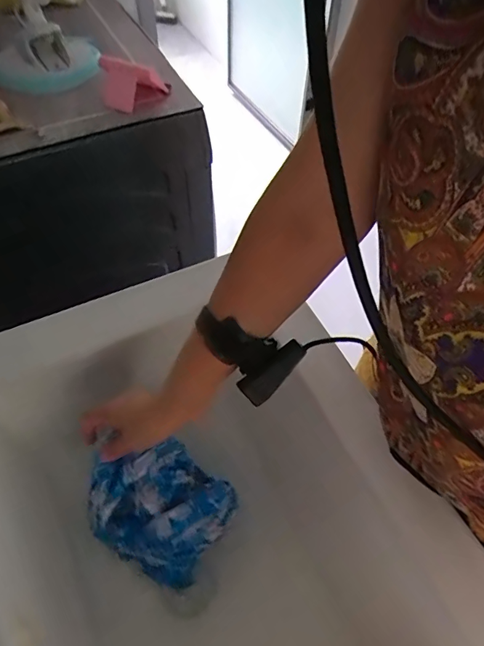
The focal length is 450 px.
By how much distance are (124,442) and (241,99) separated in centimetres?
223.3

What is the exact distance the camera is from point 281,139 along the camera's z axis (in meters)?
2.497

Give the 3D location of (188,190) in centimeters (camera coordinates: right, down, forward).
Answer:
(-10.4, -25.8, 88.3)

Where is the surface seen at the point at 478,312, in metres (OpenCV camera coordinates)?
(0.126, -0.005, 0.242)

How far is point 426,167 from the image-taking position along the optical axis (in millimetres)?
226

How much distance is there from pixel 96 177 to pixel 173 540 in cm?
59.6

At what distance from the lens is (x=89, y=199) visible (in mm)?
819

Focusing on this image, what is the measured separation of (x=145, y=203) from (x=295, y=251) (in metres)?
0.575

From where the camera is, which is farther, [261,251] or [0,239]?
[0,239]

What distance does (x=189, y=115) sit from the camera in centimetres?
76.9

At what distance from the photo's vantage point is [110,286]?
1011 mm

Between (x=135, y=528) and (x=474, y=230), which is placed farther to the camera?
(x=135, y=528)

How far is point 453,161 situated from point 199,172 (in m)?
0.685

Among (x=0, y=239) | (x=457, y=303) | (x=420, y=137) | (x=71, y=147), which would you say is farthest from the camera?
(x=0, y=239)

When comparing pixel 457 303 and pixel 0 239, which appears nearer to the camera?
pixel 457 303

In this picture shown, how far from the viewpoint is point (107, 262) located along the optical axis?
0.944 meters

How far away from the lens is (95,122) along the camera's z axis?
738 mm

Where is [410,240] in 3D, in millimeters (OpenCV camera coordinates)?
(91, -45, 245)

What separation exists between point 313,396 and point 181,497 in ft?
0.790

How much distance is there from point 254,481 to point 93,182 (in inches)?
22.15

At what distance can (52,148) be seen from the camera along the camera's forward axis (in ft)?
2.328

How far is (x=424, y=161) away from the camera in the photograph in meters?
0.225

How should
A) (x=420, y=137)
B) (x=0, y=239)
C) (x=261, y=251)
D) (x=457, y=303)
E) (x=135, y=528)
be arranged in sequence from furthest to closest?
(x=0, y=239), (x=135, y=528), (x=261, y=251), (x=457, y=303), (x=420, y=137)
